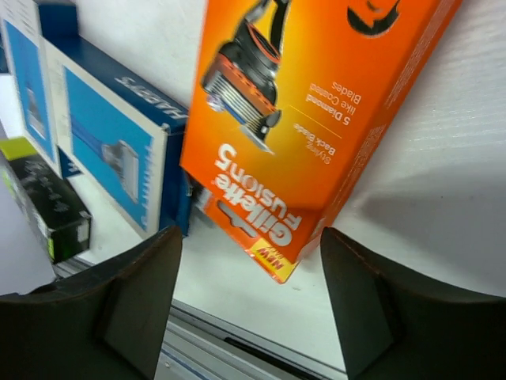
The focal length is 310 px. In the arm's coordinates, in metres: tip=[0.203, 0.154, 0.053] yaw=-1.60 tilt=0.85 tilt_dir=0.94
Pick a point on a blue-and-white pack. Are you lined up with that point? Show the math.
Blue-and-white pack: pixel (120, 130)
Going straight down, the gripper lands at: (270, 213)
Offset right in the picture ≈ -0.134 m
Offset up in the picture ≈ 0.023 m
Picture right, in the arm's axes = (cos(yaw), sin(yaw)) = (cos(-1.60), sin(-1.60)) = (-0.029, -1.000)
Picture up, in the arm's axes = (-sin(yaw), cos(yaw)) = (1.000, -0.029)
Move = offset right × picture right + offset up × picture up = -0.134 × (-0.029, -1.000) + 0.023 × (1.000, -0.029) = (0.027, 0.133) m
Goal = tip + move = (0.203, 0.154) + (0.027, 0.133) = (0.230, 0.287) m
Distance to move = √(0.027² + 0.133²) = 0.136 m
Lined up (within 0.02 m)? 0.136 ≥ 0.02, so no
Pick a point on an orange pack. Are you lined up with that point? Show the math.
Orange pack: pixel (304, 82)
Going straight down, the gripper lands at: (270, 213)
Offset right in the picture ≈ 0.015 m
Offset up in the picture ≈ 0.066 m
Picture right, in the arm's axes = (cos(yaw), sin(yaw)) = (cos(-1.60), sin(-1.60)) = (-0.029, -1.000)
Picture up, in the arm's axes = (-sin(yaw), cos(yaw)) = (1.000, -0.029)
Move = offset right × picture right + offset up × picture up = 0.015 × (-0.029, -1.000) + 0.066 × (1.000, -0.029) = (0.066, -0.017) m
Goal = tip + move = (0.203, 0.154) + (0.066, -0.017) = (0.269, 0.137) m
Distance to move = √(0.066² + (-0.017)²) = 0.068 m
Lined up (within 0.02 m)? 0.068 ≥ 0.02, so no
